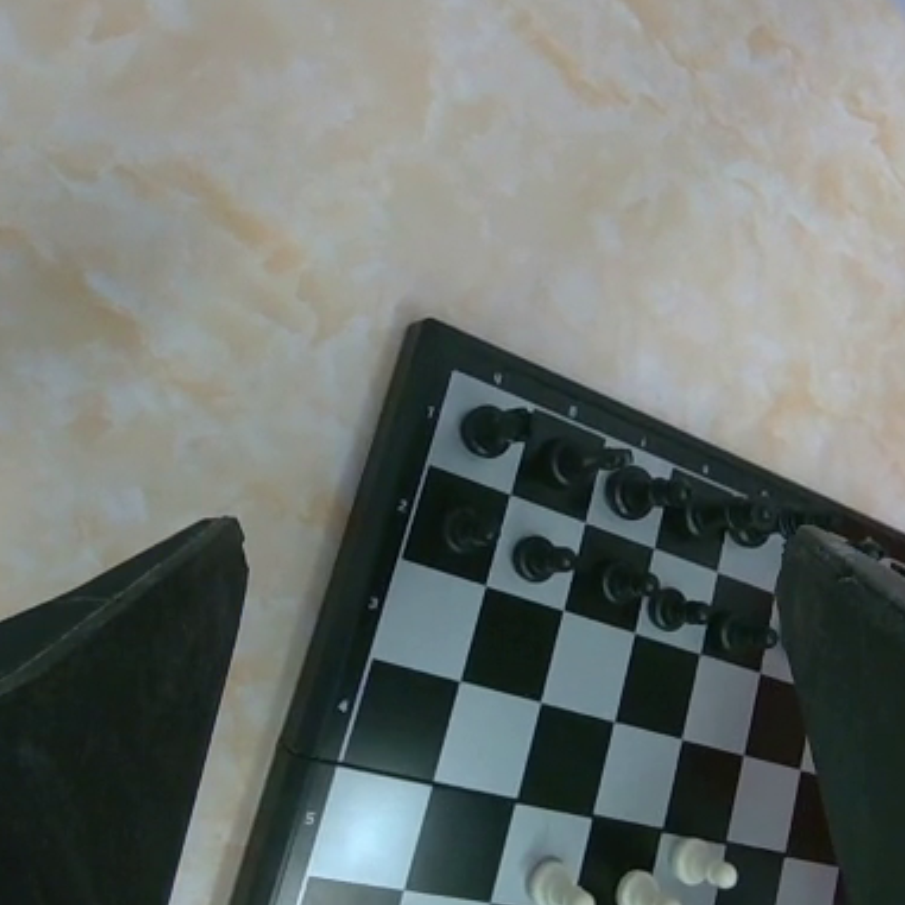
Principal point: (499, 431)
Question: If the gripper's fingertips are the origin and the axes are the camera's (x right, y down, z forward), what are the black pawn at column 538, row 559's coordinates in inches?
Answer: (0.5, 0.9, 6.3)

